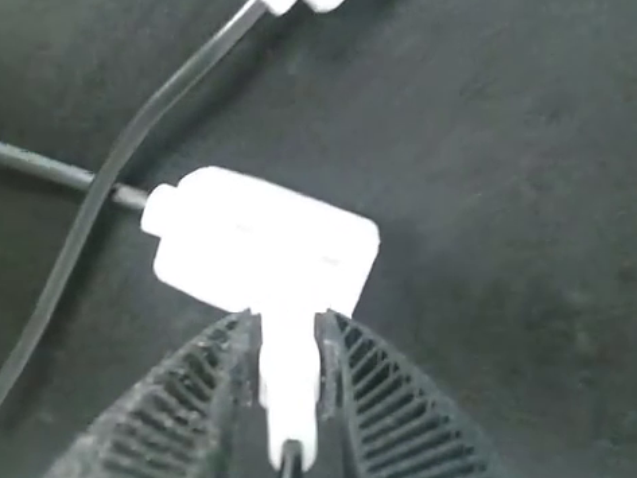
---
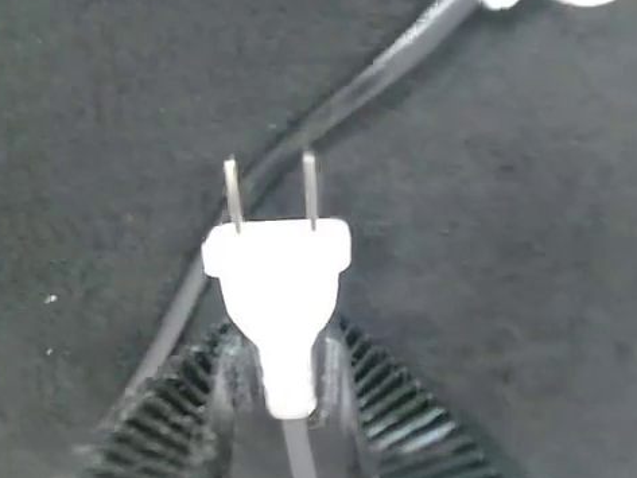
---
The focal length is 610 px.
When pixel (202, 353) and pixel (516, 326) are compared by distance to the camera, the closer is pixel (202, 353).
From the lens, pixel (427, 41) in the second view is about 0.110 meters away.
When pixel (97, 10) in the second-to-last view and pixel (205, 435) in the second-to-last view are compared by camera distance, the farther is pixel (97, 10) in the second-to-last view.
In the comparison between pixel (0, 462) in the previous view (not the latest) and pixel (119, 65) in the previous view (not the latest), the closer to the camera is pixel (119, 65) in the previous view (not the latest).
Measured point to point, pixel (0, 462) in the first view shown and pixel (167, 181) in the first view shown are 0.100 meters apart.
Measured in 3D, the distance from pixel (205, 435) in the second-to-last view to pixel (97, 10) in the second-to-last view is 0.111 meters.
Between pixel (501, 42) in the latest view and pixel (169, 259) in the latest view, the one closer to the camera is pixel (501, 42) in the latest view.
